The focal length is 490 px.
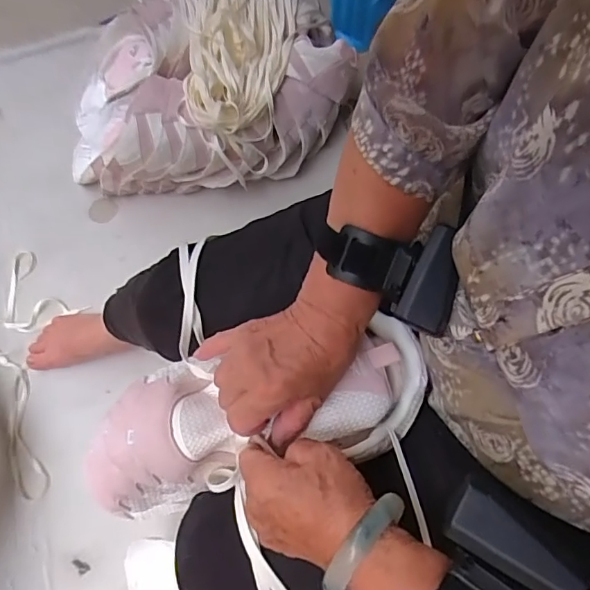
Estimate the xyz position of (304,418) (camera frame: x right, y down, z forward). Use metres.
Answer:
(0.007, 0.088, 0.359)

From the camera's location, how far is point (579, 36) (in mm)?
210

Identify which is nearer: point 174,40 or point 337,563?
point 337,563

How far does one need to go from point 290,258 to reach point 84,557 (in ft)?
2.020

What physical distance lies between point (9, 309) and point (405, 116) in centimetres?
77.9

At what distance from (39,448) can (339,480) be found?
2.168 feet

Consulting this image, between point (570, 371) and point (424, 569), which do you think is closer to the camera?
point (570, 371)

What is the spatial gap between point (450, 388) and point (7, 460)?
705 mm

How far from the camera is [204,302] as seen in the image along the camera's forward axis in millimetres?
426

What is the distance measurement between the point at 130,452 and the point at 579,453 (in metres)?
0.292

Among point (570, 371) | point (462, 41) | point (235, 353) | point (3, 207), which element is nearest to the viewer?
point (570, 371)

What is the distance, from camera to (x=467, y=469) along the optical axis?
37.9cm

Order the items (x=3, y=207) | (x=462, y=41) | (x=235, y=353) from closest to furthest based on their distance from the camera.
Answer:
(x=462, y=41)
(x=235, y=353)
(x=3, y=207)

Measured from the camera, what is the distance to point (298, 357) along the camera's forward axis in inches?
12.94

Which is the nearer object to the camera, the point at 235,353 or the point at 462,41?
the point at 462,41

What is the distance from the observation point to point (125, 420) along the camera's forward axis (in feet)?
1.253

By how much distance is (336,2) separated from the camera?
837 mm

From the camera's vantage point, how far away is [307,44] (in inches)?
29.96

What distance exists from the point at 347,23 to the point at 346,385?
757 mm

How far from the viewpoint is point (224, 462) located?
0.397 m

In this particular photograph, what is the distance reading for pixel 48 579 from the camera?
2.397ft

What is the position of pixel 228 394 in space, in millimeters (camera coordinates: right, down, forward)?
(-46, 70, 352)

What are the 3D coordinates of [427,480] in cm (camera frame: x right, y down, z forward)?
(10.2, 14.2, 38.2)
